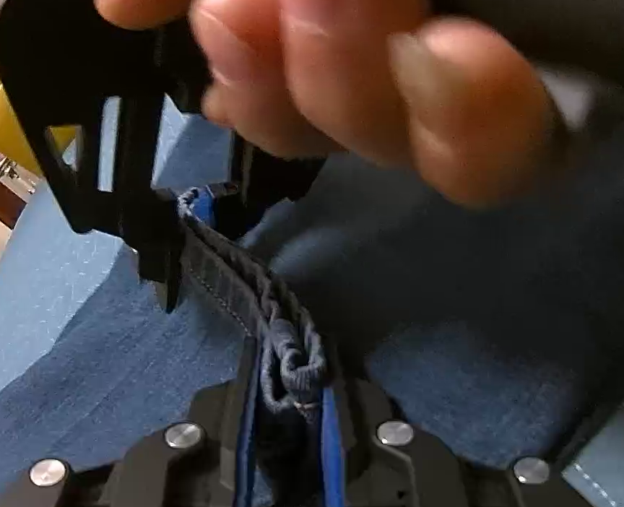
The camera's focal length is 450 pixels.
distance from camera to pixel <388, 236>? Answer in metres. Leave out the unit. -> 0.143
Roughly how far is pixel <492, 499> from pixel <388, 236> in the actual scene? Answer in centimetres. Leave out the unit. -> 9.1
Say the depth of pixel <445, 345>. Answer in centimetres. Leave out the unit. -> 10.9
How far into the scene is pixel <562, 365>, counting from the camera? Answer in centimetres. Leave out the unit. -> 8.7
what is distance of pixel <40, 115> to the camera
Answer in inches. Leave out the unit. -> 3.8
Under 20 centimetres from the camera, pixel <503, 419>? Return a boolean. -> true
